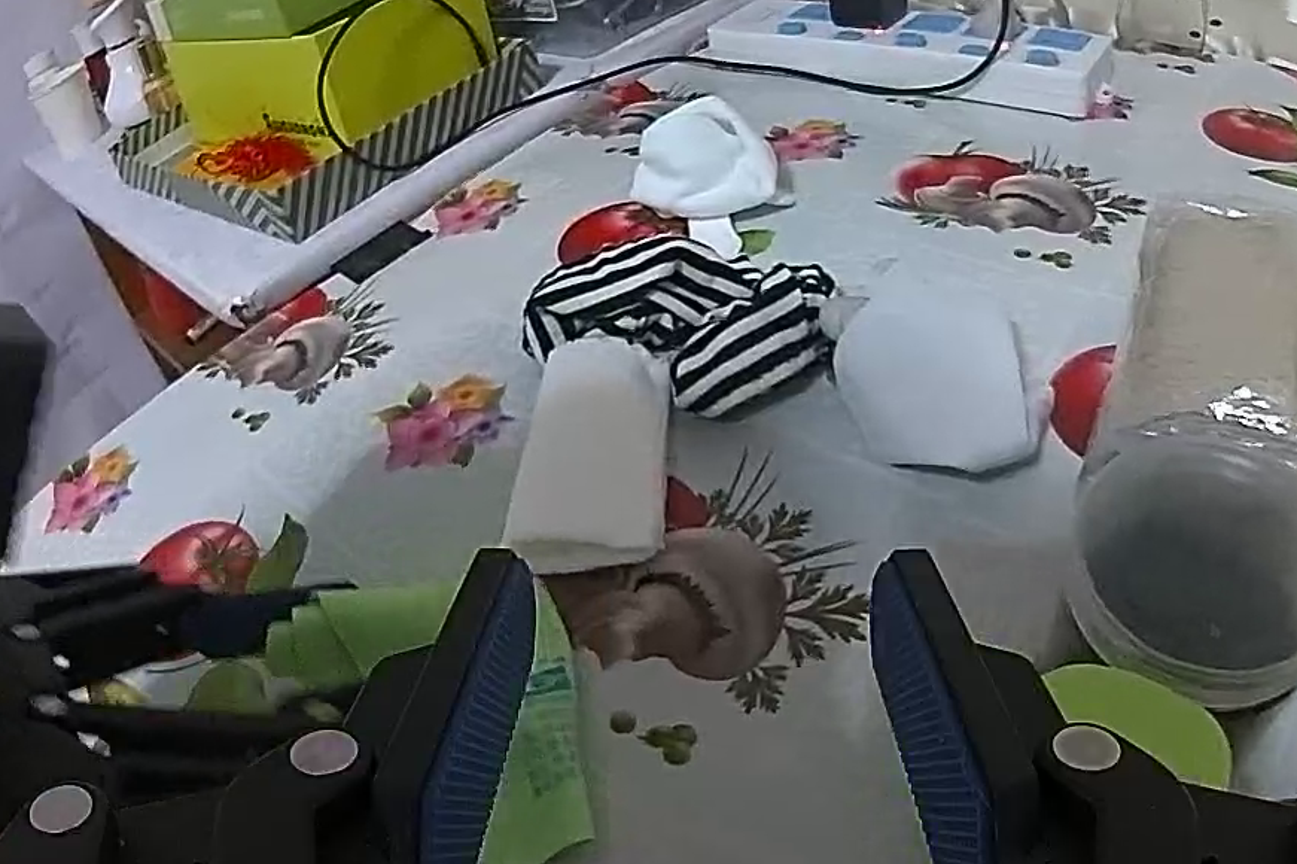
[request] Does the white towel at (588,504) measure less than 20 mm from side to side?
[reply] no
[request] the depth at the green cloth at (340,632)?
[reply] about 236 mm
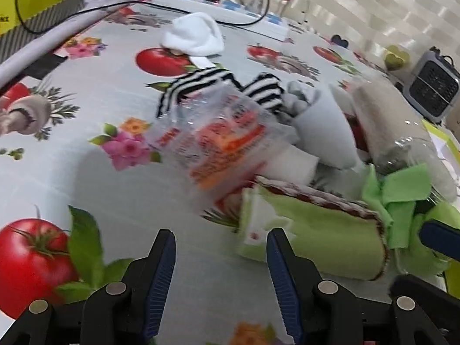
[request] Does the orange-printed plastic packet at (218,137) measure less than 120 mm from side to side?
[reply] yes
[request] the depth at the orange-printed plastic packet at (218,137)?
[reply] about 177 mm
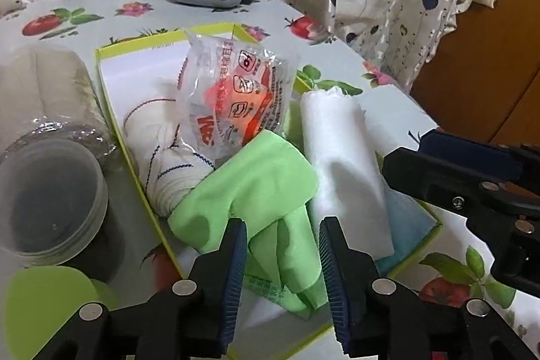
[request] the depth at the orange-printed plastic packet at (234,86)?
[reply] about 176 mm
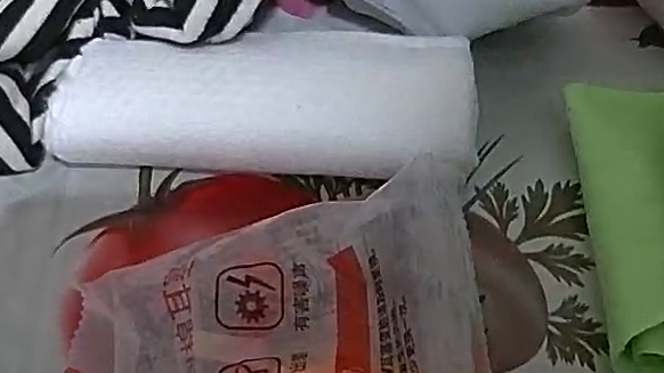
[request] the depth at the white towel at (265,100)?
[reply] about 156 mm
